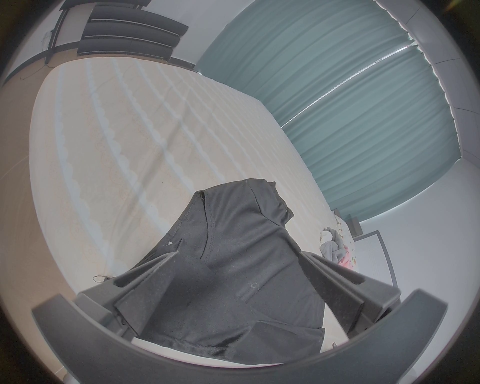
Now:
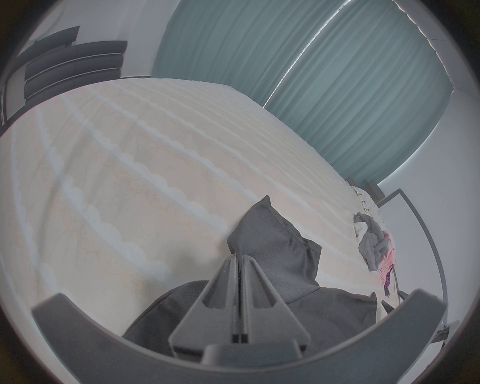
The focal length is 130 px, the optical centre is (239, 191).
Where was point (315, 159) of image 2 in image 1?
[307, 180]
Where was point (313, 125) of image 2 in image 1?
[317, 155]
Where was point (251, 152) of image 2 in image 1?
[264, 154]
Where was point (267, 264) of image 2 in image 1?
[260, 201]
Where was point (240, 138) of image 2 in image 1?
[260, 145]
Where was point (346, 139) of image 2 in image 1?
[341, 175]
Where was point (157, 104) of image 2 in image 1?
[219, 105]
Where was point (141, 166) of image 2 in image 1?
[217, 137]
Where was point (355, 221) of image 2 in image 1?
[323, 230]
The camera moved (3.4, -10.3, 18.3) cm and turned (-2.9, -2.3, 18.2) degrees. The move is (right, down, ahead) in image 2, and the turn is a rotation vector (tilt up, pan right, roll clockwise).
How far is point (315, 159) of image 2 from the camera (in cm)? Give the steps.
Match in image 1: (307, 180)
Lens distortion: too large to triangulate
Depth by eye ≈ 71.1 cm
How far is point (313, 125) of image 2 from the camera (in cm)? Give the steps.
Match in image 1: (317, 155)
Lens distortion: too large to triangulate
Depth by eye ≈ 111.4 cm
